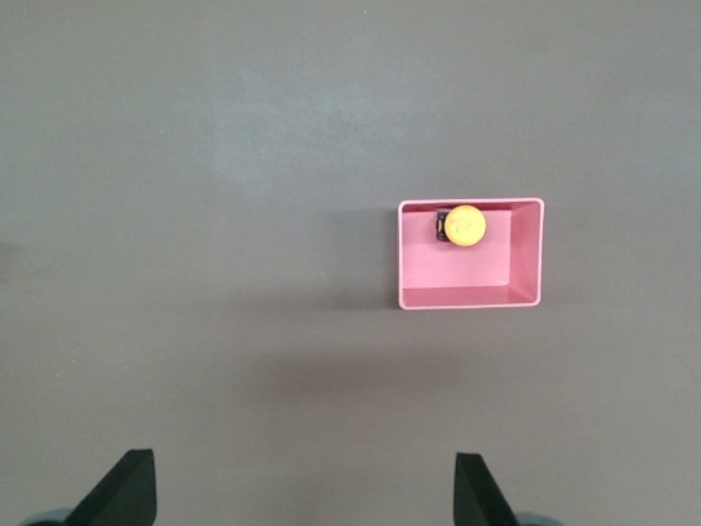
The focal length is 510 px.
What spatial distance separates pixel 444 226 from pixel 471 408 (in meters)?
0.238

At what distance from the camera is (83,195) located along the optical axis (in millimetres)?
553

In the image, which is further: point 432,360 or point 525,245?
point 432,360

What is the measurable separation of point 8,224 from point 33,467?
11.33 inches

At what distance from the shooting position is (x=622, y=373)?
604 mm

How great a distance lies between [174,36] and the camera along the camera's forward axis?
0.539 meters

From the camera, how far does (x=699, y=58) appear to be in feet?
1.847

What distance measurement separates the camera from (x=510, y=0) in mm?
548

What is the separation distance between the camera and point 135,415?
1.922 ft

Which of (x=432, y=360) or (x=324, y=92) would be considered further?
(x=432, y=360)

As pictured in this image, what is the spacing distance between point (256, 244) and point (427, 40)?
0.940 feet

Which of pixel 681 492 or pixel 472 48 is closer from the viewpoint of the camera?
pixel 472 48

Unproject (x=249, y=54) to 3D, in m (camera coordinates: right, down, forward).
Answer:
(-0.107, -0.220, 0.544)

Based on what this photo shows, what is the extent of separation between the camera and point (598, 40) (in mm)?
557

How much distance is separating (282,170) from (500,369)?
33.9 centimetres

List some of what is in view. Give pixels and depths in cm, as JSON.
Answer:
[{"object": "pink bin", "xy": [473, 303], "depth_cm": 52.4}]

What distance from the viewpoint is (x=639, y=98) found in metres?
0.566

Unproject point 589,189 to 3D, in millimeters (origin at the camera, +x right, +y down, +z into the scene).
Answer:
(268, -83, 576)
